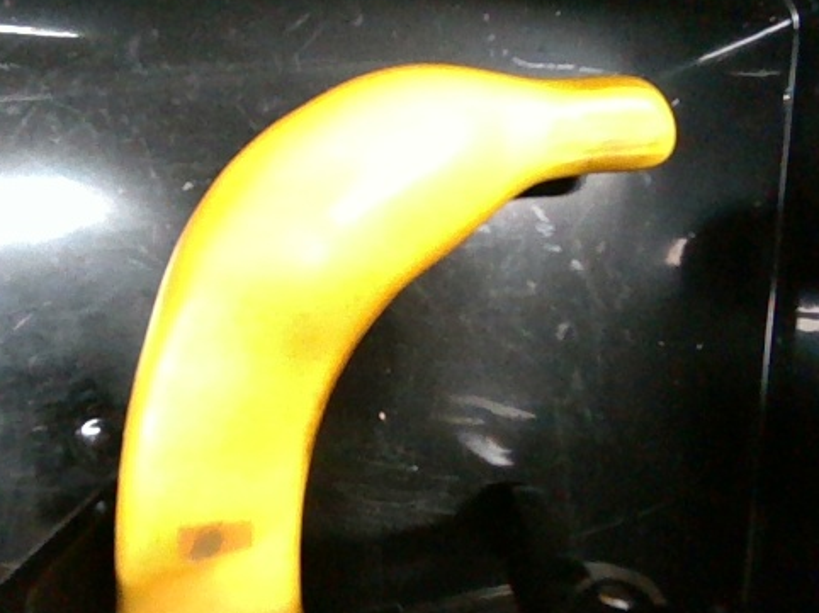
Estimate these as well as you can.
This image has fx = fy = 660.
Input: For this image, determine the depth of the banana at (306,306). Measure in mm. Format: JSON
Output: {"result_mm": 104}
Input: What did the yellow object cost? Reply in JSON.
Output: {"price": null, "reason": "can't tell the price from the photo"}
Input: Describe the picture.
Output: A bright yellow banana, possibly a toy one, is seen close up against a shiny, scratched black surface with light reflections.
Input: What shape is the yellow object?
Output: It is a curved, elongated shape that narrows at one end.
